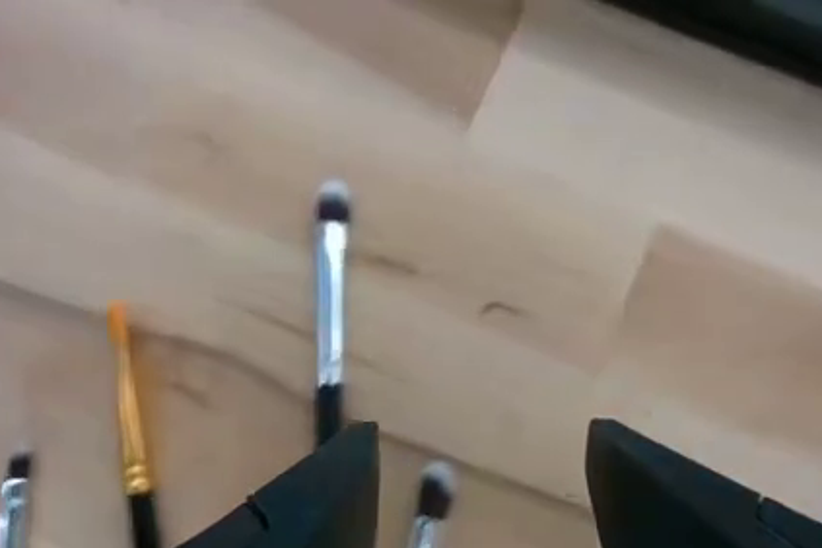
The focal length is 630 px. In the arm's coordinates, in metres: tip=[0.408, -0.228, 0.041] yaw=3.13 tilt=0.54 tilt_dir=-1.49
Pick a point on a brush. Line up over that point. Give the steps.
Brush: pixel (438, 484)
Where the gripper would land: (490, 452)
Offset right in the image: about -0.013 m
Offset up in the image: about -0.007 m
Image right, in the arm's axes = (cos(yaw), sin(yaw)) = (cos(3.13), sin(3.13)) = (-1.000, 0.012)
Image up, in the arm's axes = (-sin(yaw), cos(yaw)) = (-0.012, -1.000)
Move = offset right * image right + offset up * image up = -0.013 * (-1.000, 0.012) + (-0.007) * (-0.012, -1.000) = (0.013, 0.007) m
New position = tip + move = (0.408, -0.228) + (0.013, 0.007) = (0.421, -0.221) m
Length of the move = sqrt(0.013^2 + 0.007^2) = 0.015 m
Lined up to begin with (within 0.02 m)? 0.015 < 0.02, so yes
